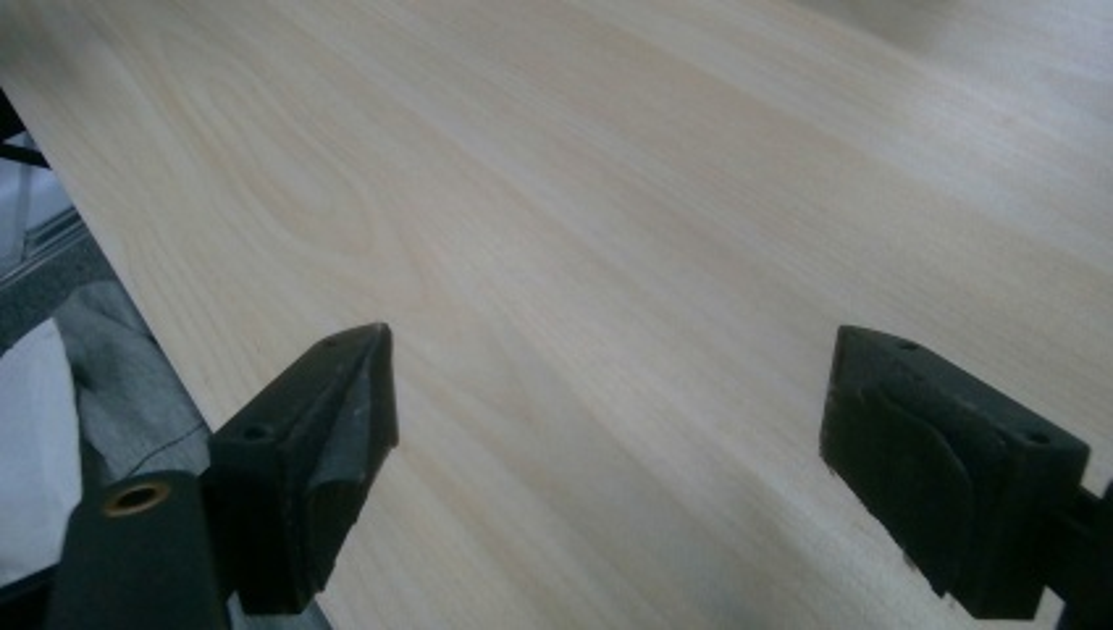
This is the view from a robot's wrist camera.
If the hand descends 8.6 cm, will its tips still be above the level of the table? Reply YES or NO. NO
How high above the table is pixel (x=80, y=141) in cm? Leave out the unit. 0.0
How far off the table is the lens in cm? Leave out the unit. 13.7
